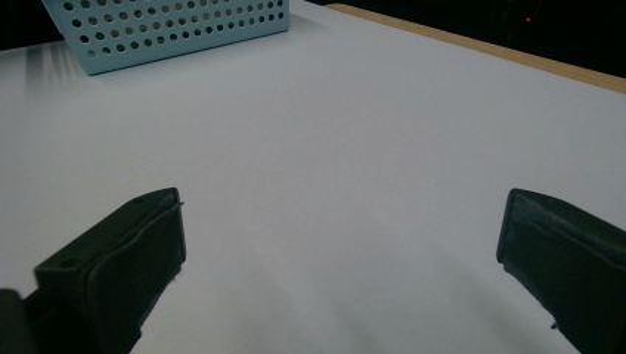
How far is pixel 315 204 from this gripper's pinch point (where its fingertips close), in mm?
82

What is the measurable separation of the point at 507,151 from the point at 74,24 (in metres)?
0.415

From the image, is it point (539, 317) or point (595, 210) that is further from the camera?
point (595, 210)

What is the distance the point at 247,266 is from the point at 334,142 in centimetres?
11.8

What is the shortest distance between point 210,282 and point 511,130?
0.788 feet

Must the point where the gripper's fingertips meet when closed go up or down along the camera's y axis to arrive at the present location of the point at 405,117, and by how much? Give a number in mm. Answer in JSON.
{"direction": "up", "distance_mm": 59}

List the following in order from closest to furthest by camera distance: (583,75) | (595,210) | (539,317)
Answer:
(539,317), (595,210), (583,75)

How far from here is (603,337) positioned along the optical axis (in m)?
0.063

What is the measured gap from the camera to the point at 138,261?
66mm

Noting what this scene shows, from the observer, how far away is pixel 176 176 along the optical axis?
219mm

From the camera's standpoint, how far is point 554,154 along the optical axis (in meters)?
0.223

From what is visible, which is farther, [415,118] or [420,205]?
[415,118]

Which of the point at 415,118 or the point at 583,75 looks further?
the point at 583,75

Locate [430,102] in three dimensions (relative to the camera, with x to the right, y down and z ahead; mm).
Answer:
(106, -67, 285)

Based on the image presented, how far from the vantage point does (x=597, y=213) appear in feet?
0.591

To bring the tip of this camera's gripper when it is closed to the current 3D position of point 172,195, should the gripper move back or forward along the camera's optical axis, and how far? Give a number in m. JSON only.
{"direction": "back", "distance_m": 0.031}

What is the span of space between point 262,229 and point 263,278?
31 mm

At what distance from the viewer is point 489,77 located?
31.9 cm

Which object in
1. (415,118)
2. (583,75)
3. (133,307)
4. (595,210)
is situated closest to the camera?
(133,307)

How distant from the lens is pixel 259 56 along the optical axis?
0.383 metres

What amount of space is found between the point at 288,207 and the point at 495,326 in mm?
118

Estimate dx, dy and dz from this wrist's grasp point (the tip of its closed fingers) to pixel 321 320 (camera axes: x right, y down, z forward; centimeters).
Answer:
(-0.5, 5.4, 2.7)

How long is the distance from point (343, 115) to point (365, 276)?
15.4 cm

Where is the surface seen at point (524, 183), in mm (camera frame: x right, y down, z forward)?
(135, 4, 201)

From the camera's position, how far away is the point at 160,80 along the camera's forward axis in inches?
13.44

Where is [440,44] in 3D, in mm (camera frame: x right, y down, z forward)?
(161, -166, 396)

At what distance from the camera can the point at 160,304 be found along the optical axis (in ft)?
0.483
